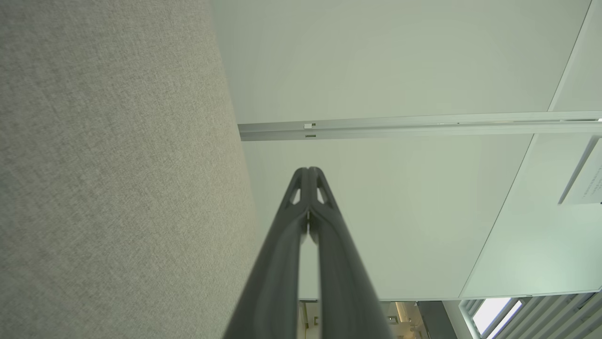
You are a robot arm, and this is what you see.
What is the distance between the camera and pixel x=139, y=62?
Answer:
Approximately 0.179 meters.
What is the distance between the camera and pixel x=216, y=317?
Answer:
Approximately 0.285 meters.
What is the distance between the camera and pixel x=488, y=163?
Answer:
Approximately 0.707 meters.
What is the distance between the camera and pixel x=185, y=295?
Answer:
Approximately 0.226 meters.
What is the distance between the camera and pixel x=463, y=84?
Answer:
Approximately 0.588 meters.
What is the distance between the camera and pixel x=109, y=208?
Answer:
Approximately 0.148 meters.
